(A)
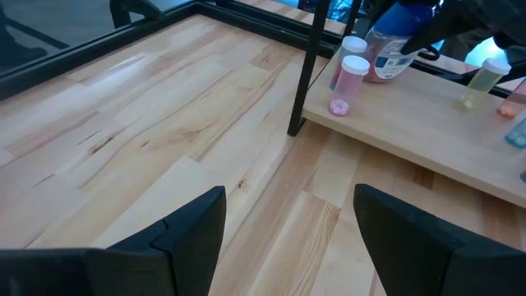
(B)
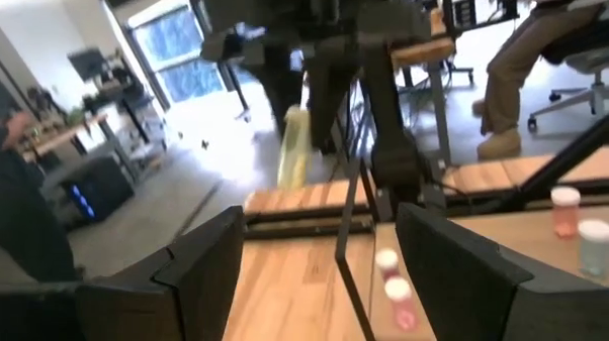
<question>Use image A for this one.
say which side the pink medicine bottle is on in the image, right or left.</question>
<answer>right</answer>
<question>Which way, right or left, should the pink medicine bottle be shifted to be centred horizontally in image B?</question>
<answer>left</answer>
